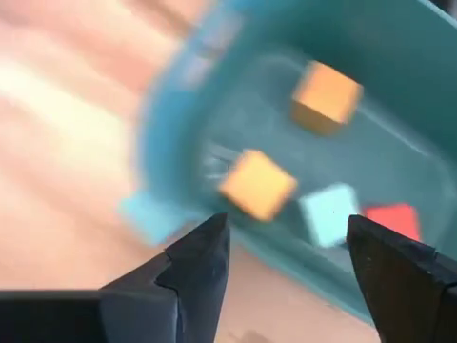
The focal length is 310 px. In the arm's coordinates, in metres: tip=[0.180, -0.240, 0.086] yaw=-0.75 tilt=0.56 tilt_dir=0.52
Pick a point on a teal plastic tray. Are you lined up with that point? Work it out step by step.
Teal plastic tray: pixel (448, 143)
Where the gripper would land: (254, 227)
Error right in the image ≈ 0.129 m
Error up in the image ≈ 0.055 m
Image right, in the arm's axes = (cos(yaw), sin(yaw)) = (cos(-0.75), sin(-0.75)) = (0.732, -0.682)
Image up, in the arm's axes = (-sin(yaw), cos(yaw)) = (0.682, 0.732)
Move = error right × image right + error up × image up = 0.129 × (0.732, -0.682) + 0.055 × (0.682, 0.732) = (0.132, -0.048) m
Goal = tip + move = (0.180, -0.240) + (0.132, -0.048) = (0.312, -0.288) m
Length of the move = √(0.132² + (-0.048)²) = 0.140 m
Lined up (within 0.02 m)? 0.140 ≥ 0.02, so no
